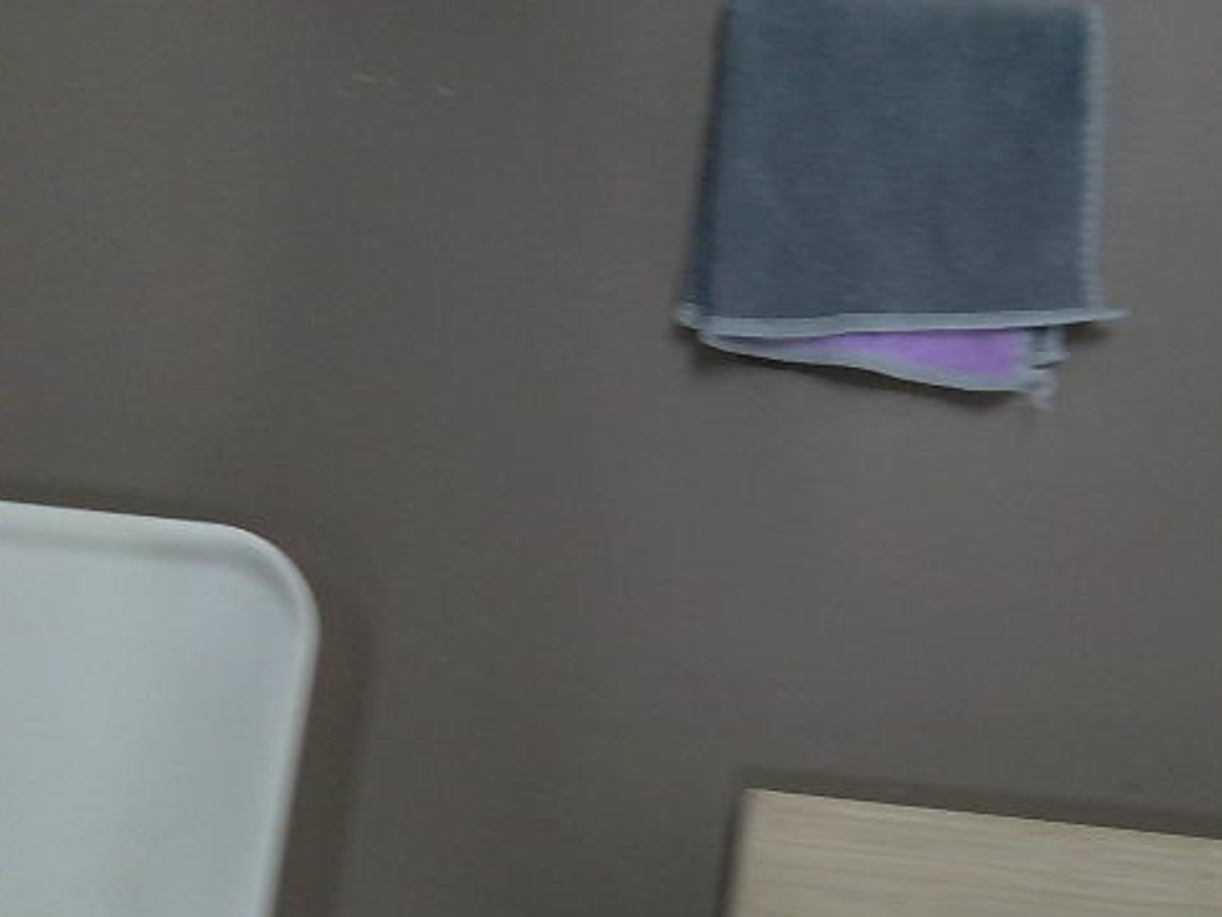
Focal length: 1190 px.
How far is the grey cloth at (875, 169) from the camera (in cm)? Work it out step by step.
Physical size ~ 12.7 cm
Endpoints: (707, 169), (1094, 169)
Apparent size = 1094 - 707 = 387 px
Distance = focal length * physical size / apparent size = 1190 * 12.7 / 387 = 39.1 cm
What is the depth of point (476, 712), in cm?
37.1
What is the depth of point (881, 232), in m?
0.381
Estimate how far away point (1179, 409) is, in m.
0.388
